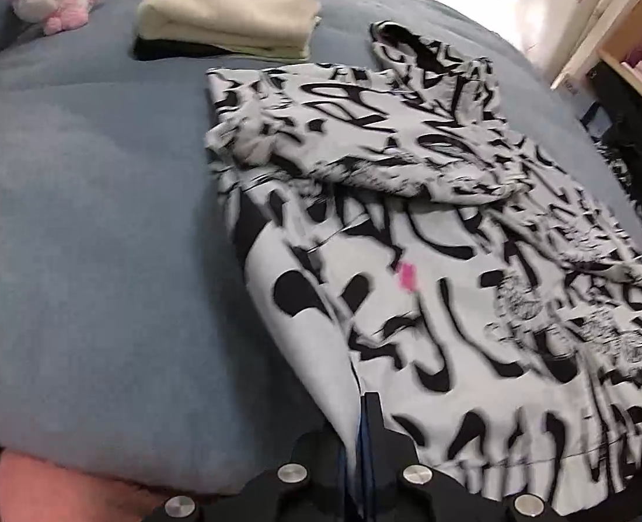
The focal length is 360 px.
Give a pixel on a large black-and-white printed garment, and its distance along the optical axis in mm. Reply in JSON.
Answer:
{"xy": [453, 245], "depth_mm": 331}

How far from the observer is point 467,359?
0.254 metres

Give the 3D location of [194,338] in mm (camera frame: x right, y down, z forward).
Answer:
(-84, 49, 223)

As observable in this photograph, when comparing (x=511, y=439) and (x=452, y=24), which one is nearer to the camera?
(x=511, y=439)

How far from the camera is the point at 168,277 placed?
0.801 feet

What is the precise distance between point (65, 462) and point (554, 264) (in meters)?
0.516

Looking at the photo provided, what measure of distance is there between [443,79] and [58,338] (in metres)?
0.620

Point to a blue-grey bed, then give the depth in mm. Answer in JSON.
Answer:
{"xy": [56, 222], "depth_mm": 245}

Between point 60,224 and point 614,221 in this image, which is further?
point 614,221

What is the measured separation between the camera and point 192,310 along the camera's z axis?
9.21 inches

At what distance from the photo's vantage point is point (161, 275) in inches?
9.58

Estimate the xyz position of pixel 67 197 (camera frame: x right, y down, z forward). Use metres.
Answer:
(-0.228, -0.066, 0.263)

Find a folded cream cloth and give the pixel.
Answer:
(231, 11)

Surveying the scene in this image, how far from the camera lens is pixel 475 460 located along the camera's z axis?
20.5cm

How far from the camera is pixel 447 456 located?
0.666ft

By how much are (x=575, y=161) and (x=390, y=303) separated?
2.266 feet

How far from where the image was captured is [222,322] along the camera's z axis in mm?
234

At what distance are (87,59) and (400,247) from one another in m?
0.548

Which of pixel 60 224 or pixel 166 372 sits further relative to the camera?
pixel 60 224

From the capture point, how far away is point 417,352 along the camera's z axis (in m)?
0.248
